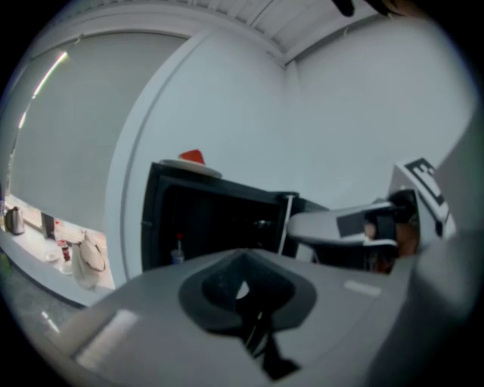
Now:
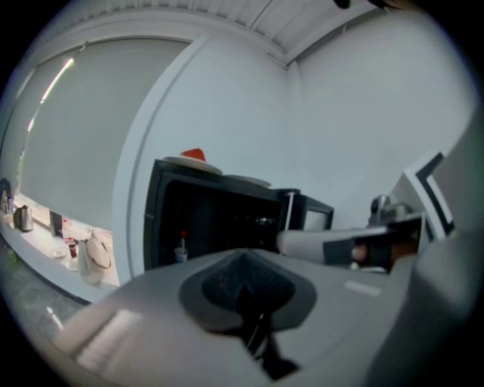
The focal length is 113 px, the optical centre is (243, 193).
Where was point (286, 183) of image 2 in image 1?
[282, 183]
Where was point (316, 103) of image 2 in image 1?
[313, 104]
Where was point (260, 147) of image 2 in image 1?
[257, 148]
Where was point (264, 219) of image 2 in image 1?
[262, 221]
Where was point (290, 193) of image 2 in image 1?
[289, 196]
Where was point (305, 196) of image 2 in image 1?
[303, 199]
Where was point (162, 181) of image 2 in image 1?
[159, 185]
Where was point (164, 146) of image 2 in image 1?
[159, 146]
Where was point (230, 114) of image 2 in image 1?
[227, 114]
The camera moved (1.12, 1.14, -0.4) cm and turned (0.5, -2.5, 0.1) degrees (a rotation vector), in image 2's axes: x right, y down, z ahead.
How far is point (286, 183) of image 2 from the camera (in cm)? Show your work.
Match in image 1: (282, 183)
Lens distortion: small
With the camera's turn undone = (282, 183) rotated by (-0.5, 2.5, -0.1) degrees = (288, 184)
Shift in x = 288 − 286 = 2 px, too small to triangulate
Depth by eye ≈ 82.1 cm
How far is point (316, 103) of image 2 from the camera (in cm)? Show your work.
Match in image 1: (313, 104)
Lens distortion: too large to triangulate
Depth by eye ≈ 66.5 cm
